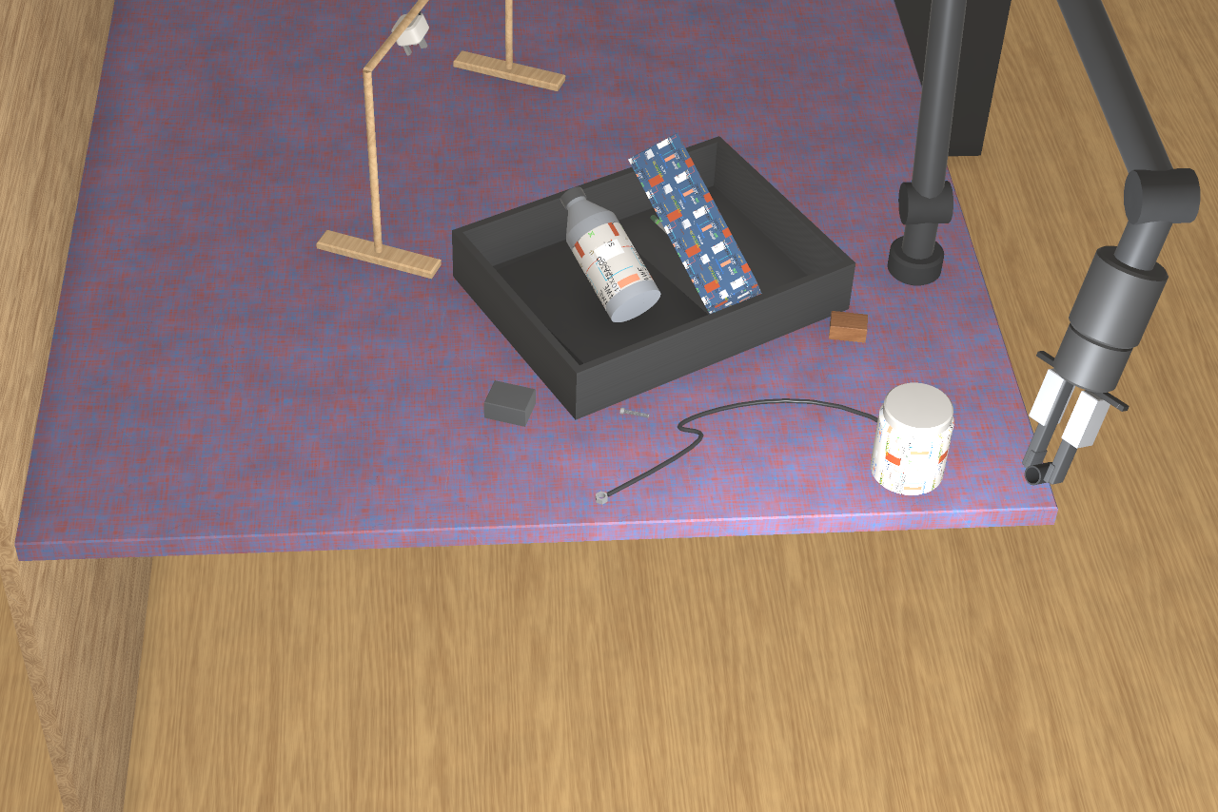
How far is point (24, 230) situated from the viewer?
229.7 centimetres

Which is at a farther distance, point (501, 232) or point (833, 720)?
point (833, 720)

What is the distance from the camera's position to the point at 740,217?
264.4 cm

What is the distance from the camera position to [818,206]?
2.67 meters

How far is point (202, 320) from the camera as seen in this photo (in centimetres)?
247.0

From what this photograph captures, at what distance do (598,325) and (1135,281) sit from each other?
28.47 inches

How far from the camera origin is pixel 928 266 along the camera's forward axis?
2.54m

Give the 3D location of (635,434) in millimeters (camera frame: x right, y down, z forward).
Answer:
(31, 33, 2350)

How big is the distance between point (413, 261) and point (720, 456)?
497 mm

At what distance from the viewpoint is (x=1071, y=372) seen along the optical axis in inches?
78.60

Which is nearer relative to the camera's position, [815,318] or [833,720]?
[815,318]

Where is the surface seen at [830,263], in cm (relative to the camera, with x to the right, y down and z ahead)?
(27.5, -17.7, 250.4)

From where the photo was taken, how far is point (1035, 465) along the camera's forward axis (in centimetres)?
206.5

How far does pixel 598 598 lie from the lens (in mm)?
3145

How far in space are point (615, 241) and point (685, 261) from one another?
0.288 ft

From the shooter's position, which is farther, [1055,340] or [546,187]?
[1055,340]

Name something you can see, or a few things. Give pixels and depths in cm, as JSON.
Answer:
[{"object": "block", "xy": [509, 403], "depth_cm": 234.3}]

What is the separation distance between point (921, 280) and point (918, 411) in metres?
0.36
